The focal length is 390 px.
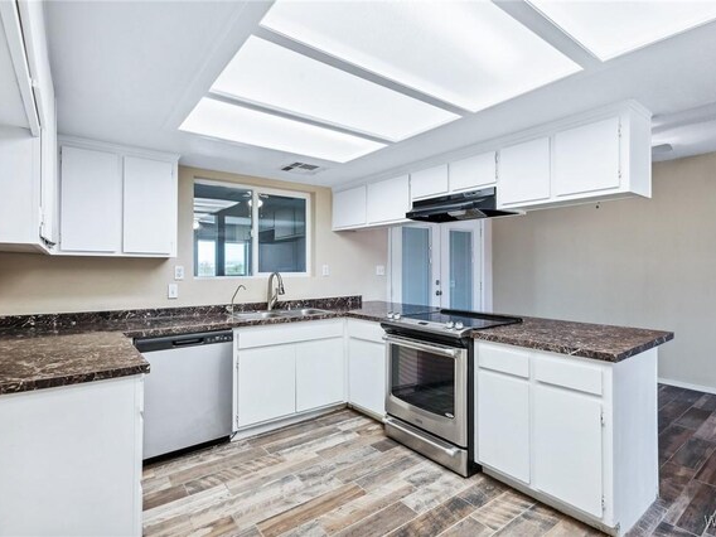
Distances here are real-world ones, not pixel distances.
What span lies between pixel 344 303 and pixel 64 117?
2768 millimetres

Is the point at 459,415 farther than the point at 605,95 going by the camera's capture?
Yes

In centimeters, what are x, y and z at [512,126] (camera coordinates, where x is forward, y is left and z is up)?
(245, -98, 90)

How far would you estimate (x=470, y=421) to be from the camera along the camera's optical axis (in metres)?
2.43

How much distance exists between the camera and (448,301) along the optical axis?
533 cm

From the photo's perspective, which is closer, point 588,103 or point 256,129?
point 588,103

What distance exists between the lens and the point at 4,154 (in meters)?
1.50

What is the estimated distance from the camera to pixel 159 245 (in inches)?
117

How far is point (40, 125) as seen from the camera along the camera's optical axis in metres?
1.54

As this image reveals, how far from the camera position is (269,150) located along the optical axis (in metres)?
2.95

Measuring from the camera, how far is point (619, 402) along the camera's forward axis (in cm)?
183

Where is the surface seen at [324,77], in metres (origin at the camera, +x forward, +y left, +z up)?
(2.08, 0.17, 1.01)

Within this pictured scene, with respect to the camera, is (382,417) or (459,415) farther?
(382,417)

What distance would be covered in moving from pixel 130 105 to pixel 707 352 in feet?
17.4

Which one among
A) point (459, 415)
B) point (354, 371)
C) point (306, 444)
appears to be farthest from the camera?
point (354, 371)

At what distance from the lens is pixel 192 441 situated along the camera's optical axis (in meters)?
2.77

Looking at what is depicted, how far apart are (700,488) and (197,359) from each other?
323cm

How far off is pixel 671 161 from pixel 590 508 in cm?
380

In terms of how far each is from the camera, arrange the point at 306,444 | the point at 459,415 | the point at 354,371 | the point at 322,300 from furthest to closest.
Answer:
the point at 322,300 → the point at 354,371 → the point at 306,444 → the point at 459,415

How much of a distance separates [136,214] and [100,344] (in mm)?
1155

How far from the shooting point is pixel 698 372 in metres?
3.88

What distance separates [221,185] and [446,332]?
2.47 metres

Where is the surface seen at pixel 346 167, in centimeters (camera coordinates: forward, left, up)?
(339, 10, 88)
